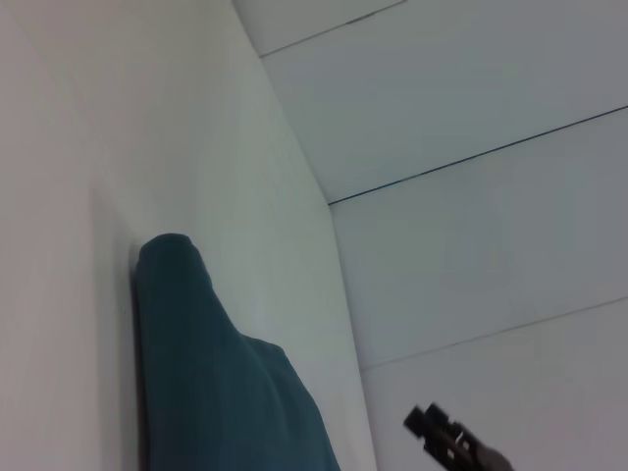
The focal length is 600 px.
Quick one: depth of point (236, 263) in metres?

0.532

Is point (255, 17) farther from the camera than point (340, 266), or is it the other way around?

point (340, 266)

Estimate how far point (471, 139) lies from point (236, 263) in the physical scene. Answer in metres.

0.742

From where this photo was taken, how far away is point (471, 139) in metres?

1.137

What distance is point (522, 445) from the camera at in metres?

0.841

Looking at this photo, what's the depth of point (83, 222) in metres?

0.308

Point (340, 266) is how far from point (255, 17) in metres?

0.473

Depth to point (615, 271), please. Answer in metres.

0.926

